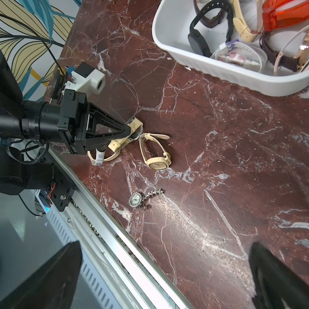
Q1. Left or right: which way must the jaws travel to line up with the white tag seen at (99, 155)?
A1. left

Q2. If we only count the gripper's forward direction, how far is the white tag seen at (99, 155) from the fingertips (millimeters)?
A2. 239

